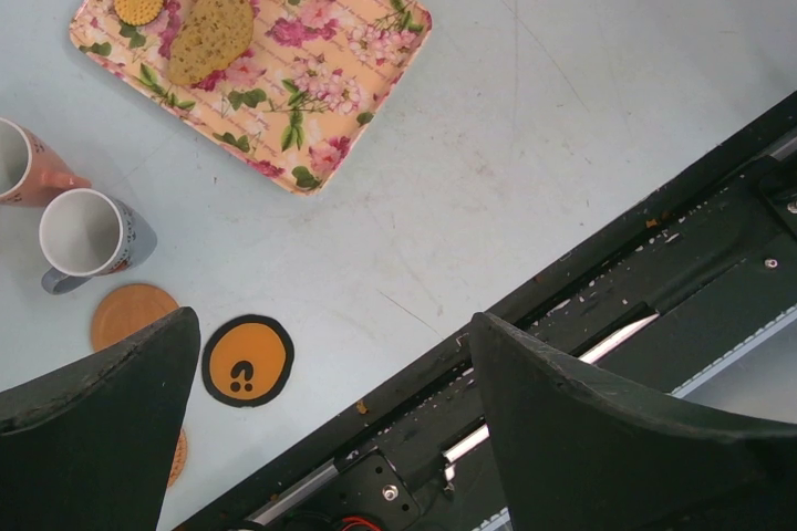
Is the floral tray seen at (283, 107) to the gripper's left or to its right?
left
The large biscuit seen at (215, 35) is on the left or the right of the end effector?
left
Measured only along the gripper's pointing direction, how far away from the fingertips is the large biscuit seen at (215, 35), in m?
about 0.36 metres
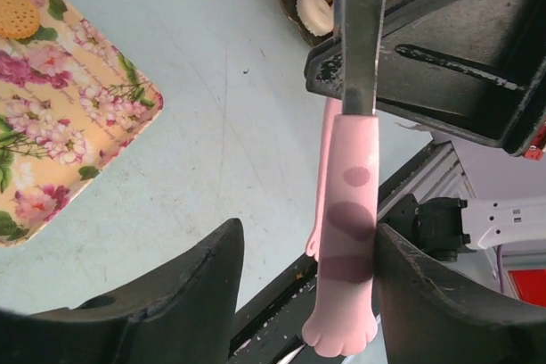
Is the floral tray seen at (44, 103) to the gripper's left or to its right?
left
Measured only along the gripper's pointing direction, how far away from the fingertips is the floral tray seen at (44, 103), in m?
about 0.21 metres
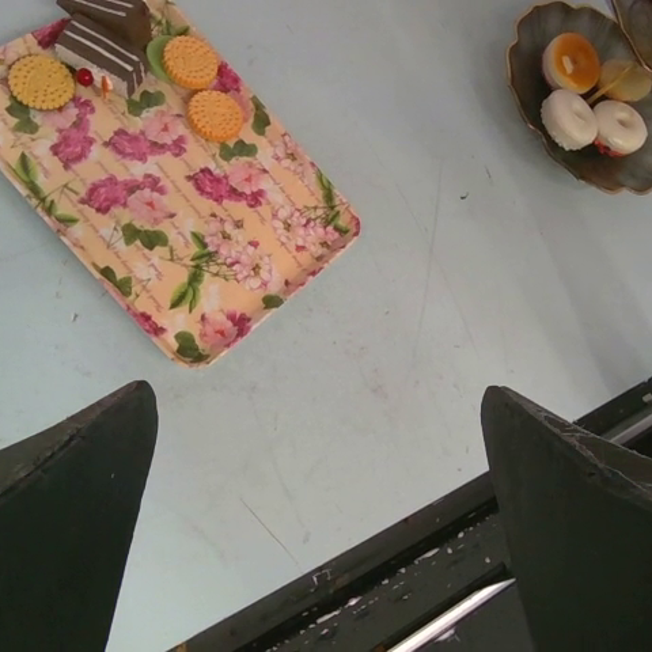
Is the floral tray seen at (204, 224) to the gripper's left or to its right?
left
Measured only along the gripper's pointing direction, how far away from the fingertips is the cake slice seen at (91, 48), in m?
about 0.38 metres
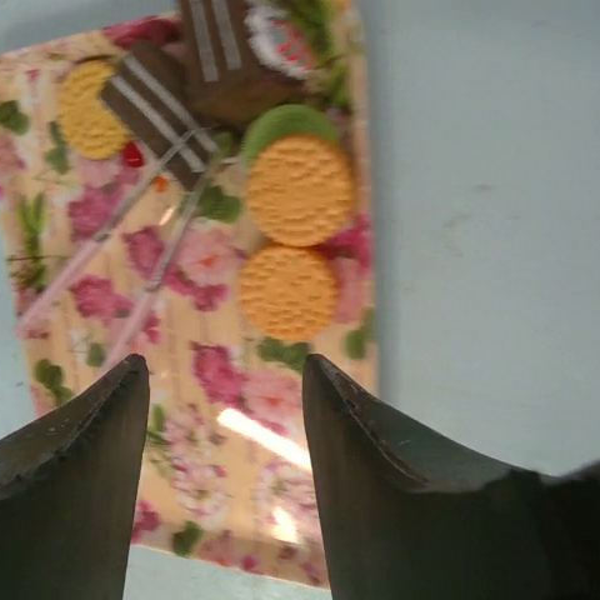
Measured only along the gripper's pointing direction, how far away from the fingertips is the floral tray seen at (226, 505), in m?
about 0.03 metres
